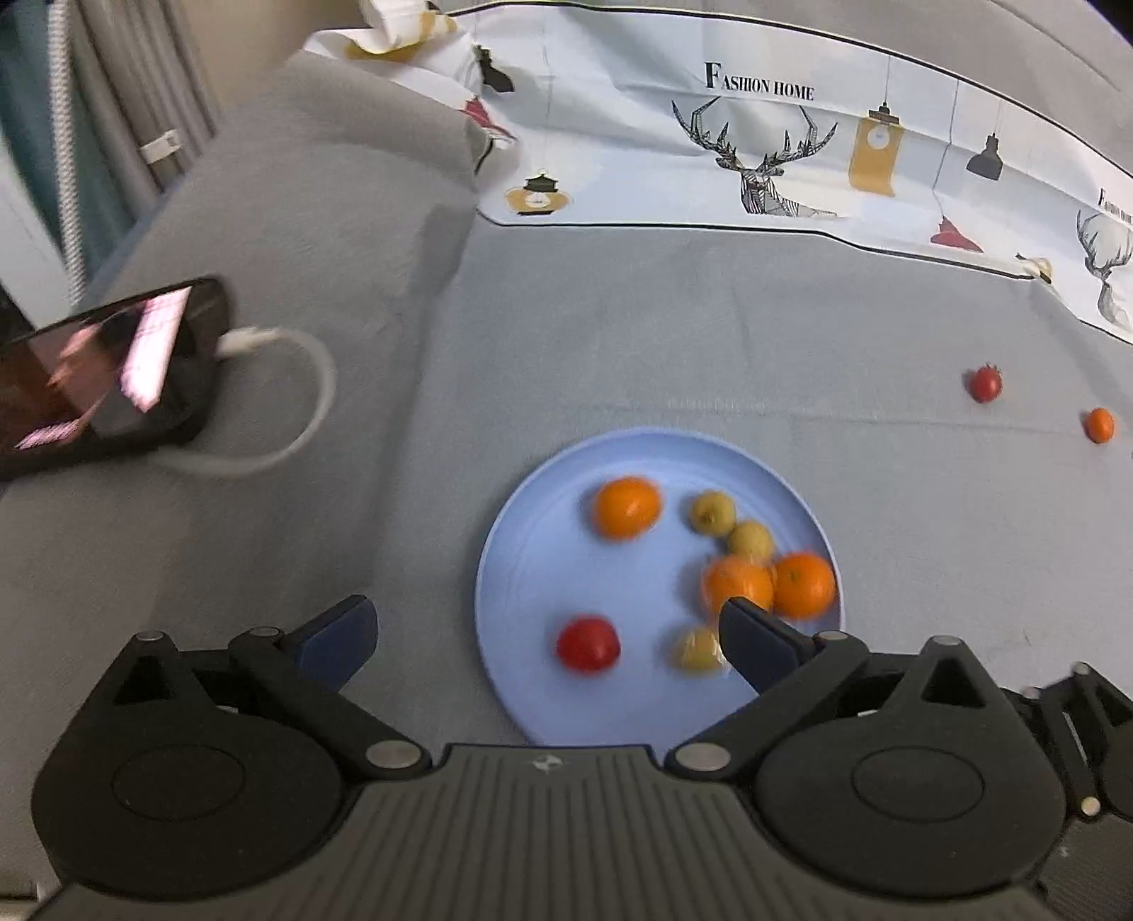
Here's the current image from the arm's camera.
If the photo were rotated 180 degrees, which side would the phone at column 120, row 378 end up on, right or left?
Answer:
right
Is this statement true or false: the small orange at column 627, row 506 is not to the left of the phone?
Answer:
true
Does reaching the phone with the camera take a longer move than reaching the red tomato at column 588, row 644?
Answer:
no
Moving at the same steady speed straight from the camera, which could the gripper reach last, the phone or the small orange at column 627, row 506?
Answer:
the small orange
Using screen coordinates where y increases downward, is the dy needed to move a cursor from the red tomato at column 588, row 644 to the phone positive or negative?
Answer:
negative
